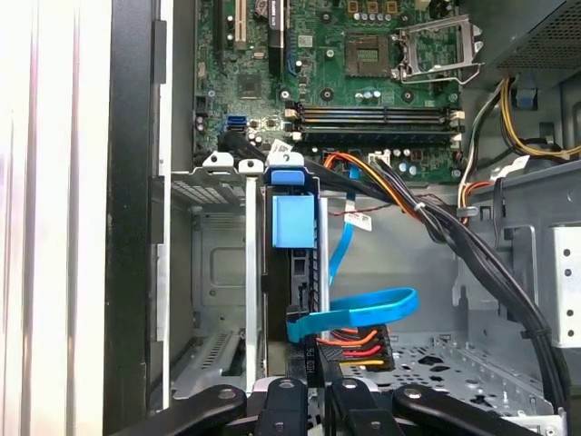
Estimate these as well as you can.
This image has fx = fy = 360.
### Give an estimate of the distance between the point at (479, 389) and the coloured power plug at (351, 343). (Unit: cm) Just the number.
11.2

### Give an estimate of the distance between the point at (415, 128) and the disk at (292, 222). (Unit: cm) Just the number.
20.6

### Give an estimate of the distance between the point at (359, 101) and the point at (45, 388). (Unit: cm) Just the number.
30.6

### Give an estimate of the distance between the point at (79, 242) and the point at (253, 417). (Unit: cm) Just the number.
11.2

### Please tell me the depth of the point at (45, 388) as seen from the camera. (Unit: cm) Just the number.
15.4

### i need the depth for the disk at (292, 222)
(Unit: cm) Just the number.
18.0

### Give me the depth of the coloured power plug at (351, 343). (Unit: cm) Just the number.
17.9

